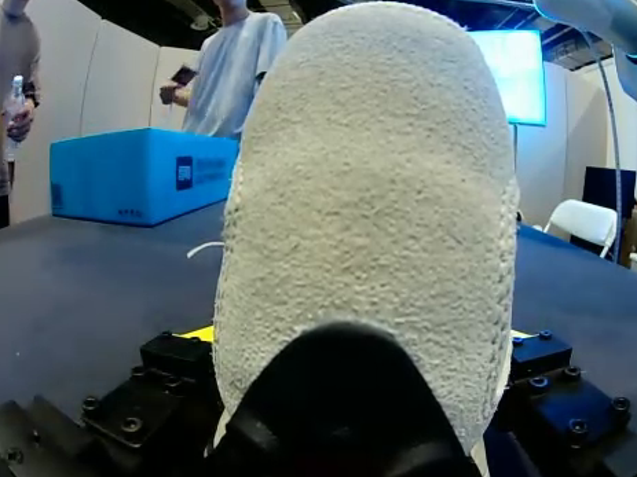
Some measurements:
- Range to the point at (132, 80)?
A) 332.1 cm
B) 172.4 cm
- B
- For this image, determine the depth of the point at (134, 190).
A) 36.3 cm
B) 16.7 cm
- A
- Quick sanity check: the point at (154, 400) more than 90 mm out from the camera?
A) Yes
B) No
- B
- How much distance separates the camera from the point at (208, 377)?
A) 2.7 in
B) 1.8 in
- A
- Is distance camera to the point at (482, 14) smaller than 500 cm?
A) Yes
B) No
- A
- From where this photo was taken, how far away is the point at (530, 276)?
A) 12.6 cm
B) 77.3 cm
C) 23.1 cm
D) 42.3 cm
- C
